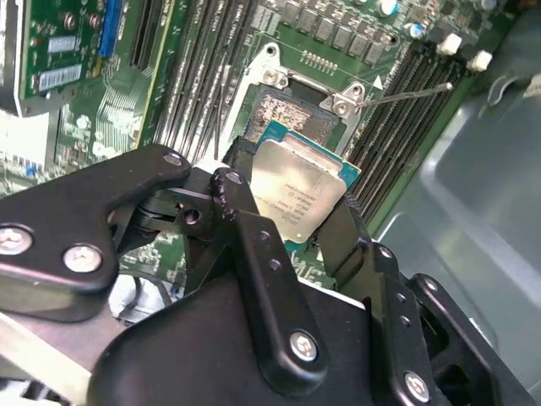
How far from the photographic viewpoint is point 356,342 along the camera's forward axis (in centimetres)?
8.1

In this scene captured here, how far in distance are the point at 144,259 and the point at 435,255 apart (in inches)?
8.08

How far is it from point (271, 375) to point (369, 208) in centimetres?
19.2

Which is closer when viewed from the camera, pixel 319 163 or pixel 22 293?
pixel 22 293

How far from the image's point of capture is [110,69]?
19.6 centimetres

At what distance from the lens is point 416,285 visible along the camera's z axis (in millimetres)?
116

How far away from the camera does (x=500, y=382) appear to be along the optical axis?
8.7cm

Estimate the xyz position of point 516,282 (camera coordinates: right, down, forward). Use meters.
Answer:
(0.101, 0.033, 0.136)

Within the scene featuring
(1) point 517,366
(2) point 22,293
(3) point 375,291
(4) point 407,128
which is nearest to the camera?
(2) point 22,293

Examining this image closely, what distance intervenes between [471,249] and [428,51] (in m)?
0.106

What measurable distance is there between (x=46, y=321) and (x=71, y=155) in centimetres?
19.0

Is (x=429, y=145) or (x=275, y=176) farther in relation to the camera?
(x=429, y=145)

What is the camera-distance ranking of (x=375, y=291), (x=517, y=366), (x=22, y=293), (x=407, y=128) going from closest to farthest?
(x=22, y=293)
(x=375, y=291)
(x=517, y=366)
(x=407, y=128)

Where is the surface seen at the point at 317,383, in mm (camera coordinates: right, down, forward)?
(9, 33, 61)

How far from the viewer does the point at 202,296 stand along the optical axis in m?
0.072

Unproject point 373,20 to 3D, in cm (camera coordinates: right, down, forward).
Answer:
(5.8, -10.0, 18.4)

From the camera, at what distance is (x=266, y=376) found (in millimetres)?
61

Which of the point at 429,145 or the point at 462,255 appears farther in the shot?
the point at 429,145

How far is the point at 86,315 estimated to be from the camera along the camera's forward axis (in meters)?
0.063

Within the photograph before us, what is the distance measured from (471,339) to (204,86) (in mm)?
178

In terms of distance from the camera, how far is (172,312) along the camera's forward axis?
0.217 ft

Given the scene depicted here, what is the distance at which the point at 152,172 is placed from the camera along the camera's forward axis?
9.7 cm

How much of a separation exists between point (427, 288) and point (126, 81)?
19.2 cm
